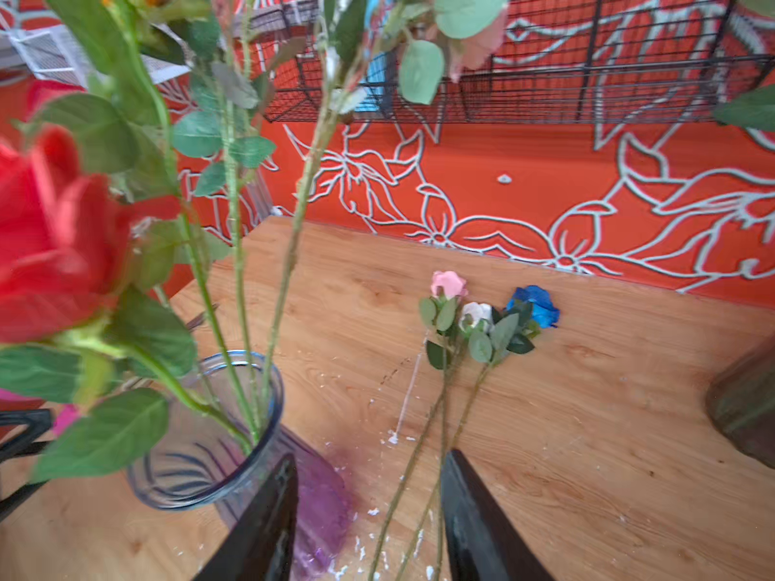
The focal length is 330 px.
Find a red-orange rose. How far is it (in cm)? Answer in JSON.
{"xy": [18, 240], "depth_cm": 8.6}
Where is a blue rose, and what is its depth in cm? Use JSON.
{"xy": [538, 303], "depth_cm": 45.0}
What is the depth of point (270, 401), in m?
0.223
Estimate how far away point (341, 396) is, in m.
0.458
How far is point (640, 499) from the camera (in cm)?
31.9
